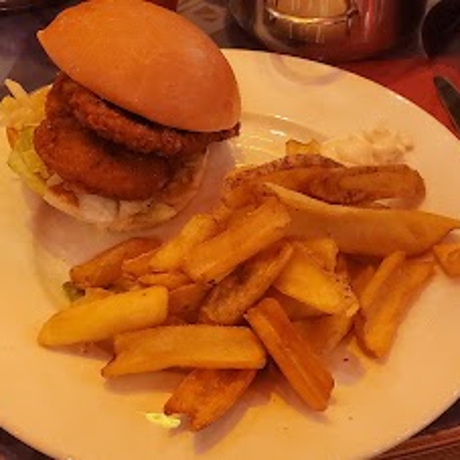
<question>What is the depth value of the burger filling near (x=112, y=144)? Answer in millimetres.</question>
<answer>About 675 millimetres.</answer>
<question>Which has the lower depth value, pixel (x=311, y=130) or pixel (x=422, y=230)?</question>
<answer>Pixel (x=422, y=230).</answer>
<question>between pixel (x=337, y=221) and pixel (x=284, y=128) which is further from camera</question>
<answer>Pixel (x=284, y=128).</answer>
<question>How far off is the french fry near (x=363, y=225) from whoever took this picture? Answer in millimetres.</question>
<answer>About 611 millimetres.</answer>
<question>How much distance separates the camera from the fried chicken piece near (x=132, y=124)? Answer in millimetres.</question>
<answer>About 653 millimetres.</answer>
